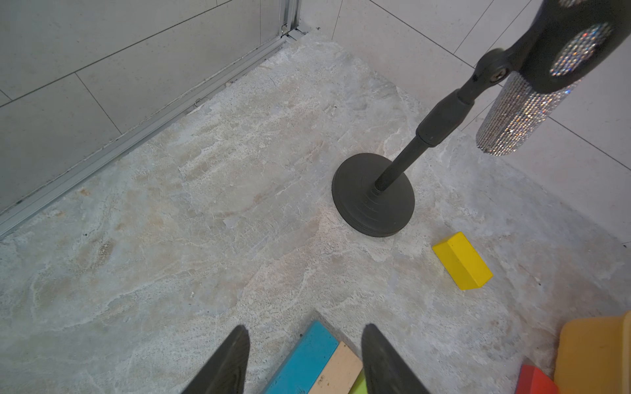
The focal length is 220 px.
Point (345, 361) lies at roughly 8 inches from the camera.
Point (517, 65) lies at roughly 5 inches from the camera.
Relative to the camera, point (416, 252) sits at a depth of 11 inches.
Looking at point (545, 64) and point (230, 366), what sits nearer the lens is point (230, 366).
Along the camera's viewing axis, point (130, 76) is 11 inches out.
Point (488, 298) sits 11 inches from the camera.
